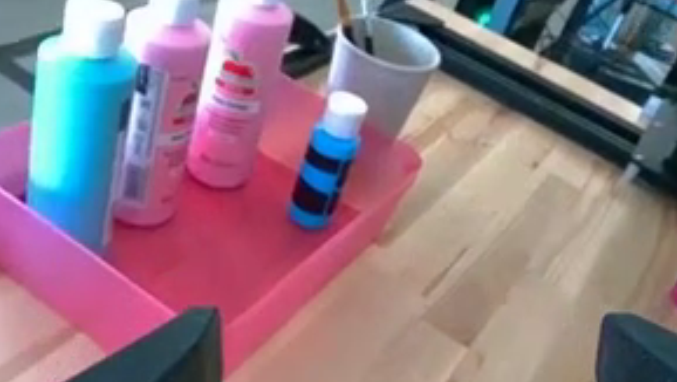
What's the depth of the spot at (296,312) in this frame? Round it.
48 centimeters

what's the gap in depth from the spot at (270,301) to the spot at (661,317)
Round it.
18 centimeters

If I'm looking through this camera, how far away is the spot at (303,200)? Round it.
54 centimeters

